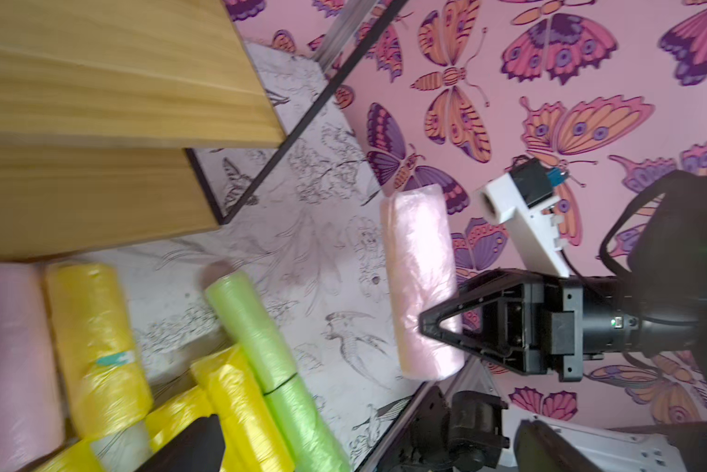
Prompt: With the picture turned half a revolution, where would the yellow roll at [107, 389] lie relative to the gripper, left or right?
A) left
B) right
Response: B

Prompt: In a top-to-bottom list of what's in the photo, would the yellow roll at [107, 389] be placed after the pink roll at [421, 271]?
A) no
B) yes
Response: B

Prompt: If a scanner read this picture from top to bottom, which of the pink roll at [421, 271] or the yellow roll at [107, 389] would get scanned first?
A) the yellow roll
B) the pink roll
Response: B

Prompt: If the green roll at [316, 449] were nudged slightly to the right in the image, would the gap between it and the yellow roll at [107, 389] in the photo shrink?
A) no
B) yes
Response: A

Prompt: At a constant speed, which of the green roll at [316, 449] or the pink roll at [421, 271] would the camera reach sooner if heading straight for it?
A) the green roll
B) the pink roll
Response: B

